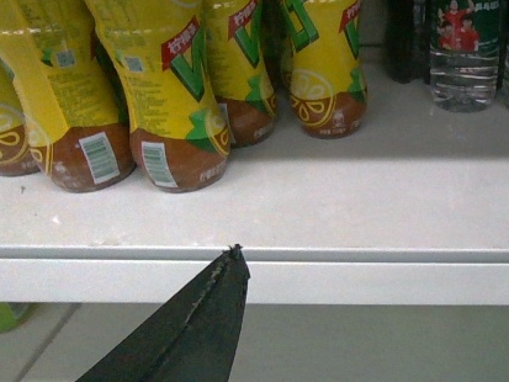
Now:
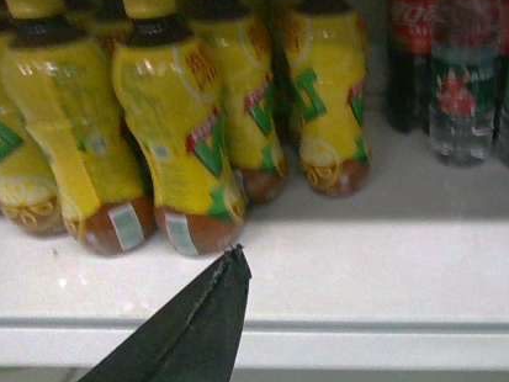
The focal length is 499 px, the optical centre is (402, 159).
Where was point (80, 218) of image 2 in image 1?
[47, 144]
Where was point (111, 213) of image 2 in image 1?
[81, 139]
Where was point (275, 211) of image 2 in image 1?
[263, 151]
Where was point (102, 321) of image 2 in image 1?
[72, 252]
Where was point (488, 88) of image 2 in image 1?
[493, 20]
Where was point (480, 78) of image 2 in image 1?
[484, 7]
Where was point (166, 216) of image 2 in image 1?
[142, 143]
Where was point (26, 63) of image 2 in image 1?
out of view
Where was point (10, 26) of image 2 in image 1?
out of view
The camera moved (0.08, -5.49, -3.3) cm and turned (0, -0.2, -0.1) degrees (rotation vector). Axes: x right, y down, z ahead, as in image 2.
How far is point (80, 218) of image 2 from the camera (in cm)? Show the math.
Same point in image 1: (47, 144)
Lens distortion: small
Without the rotation = (47, 144) rotated by (0, 0.2, 0.1) degrees = (50, 143)
Shift in y = 143 - 218 = -75 px
Pixels from centre = 143 - 159 = -16 px
Depth = (focal length · move down - pixels from centre · move ahead) / shift = (499 · (-5.49) - (-16) · (-3.3)) / (-75) = (-2739.51 - 52.8) / (-75) = -2792.31 / (-75) = 37.2 cm
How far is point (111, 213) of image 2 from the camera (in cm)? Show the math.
Same point in image 1: (81, 139)
Lens distortion: small
Without the rotation = (81, 139) rotated by (0, 0.2, 0.1) degrees = (83, 138)
Shift in y = 138 - 213 = -75 px
Pixels from centre = 138 - 159 = -21 px
Depth = (focal length · move down - pixels from centre · move ahead) / shift = (499 · (-5.49) - (-21) · (-3.3)) / (-75) = (-2739.51 - 69.3) / (-75) = -2808.81 / (-75) = 37.5 cm
